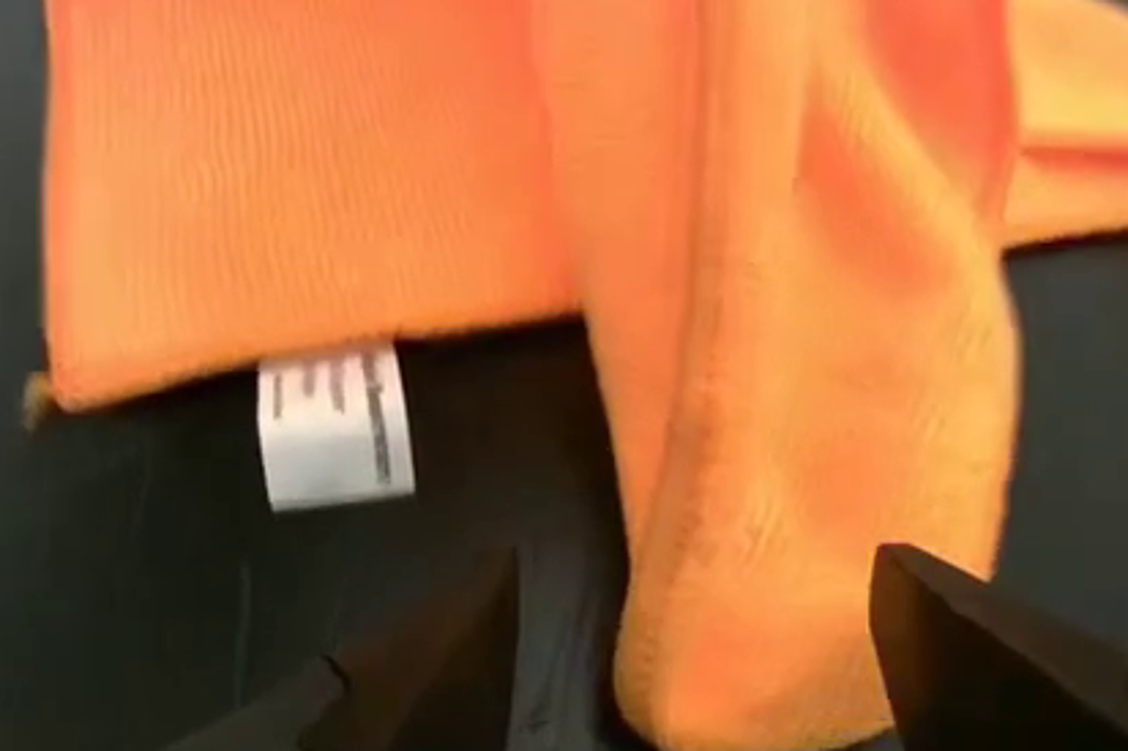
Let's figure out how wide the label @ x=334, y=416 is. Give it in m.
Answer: I'd estimate 0.021 m.
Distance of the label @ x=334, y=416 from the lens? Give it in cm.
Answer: It's roughly 13.3 cm from the lens.
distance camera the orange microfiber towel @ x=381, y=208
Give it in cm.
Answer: Looks like 15.3 cm.
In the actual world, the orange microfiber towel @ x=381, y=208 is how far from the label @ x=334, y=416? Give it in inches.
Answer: roughly 1.6 in
